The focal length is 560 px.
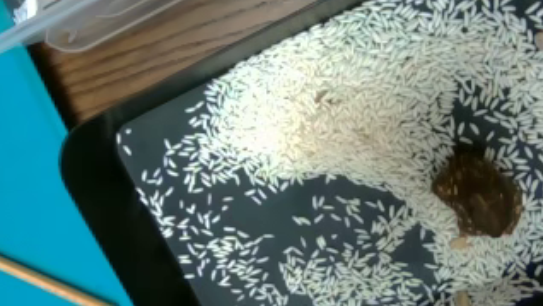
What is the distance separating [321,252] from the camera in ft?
0.964

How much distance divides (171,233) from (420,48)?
162 millimetres

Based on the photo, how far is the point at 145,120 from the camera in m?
0.290

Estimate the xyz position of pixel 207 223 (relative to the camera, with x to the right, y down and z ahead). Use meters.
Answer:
(-0.035, 0.038, 0.300)

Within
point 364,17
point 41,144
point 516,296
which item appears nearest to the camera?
point 364,17

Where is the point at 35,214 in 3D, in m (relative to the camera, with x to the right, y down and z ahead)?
(-0.139, 0.036, 0.320)

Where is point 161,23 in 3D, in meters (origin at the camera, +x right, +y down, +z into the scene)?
(-0.056, -0.066, 0.279)

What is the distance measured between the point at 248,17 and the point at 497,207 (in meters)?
0.146

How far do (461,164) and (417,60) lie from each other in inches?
2.11

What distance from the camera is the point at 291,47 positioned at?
26.7 cm

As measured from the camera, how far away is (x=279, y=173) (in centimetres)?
28.5

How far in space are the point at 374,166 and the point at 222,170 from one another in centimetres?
7.8

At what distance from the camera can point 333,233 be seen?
0.289 m

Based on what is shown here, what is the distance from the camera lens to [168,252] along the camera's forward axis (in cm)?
30.9

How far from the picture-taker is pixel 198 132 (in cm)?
28.7

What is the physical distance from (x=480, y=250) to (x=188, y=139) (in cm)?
15.8

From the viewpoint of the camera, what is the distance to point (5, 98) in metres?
0.303

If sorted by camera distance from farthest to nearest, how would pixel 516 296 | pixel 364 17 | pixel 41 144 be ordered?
pixel 41 144
pixel 516 296
pixel 364 17

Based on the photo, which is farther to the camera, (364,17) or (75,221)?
(75,221)

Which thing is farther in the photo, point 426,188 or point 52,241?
point 52,241

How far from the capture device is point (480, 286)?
0.284 metres

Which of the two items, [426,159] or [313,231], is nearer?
[426,159]

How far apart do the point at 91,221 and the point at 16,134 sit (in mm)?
77
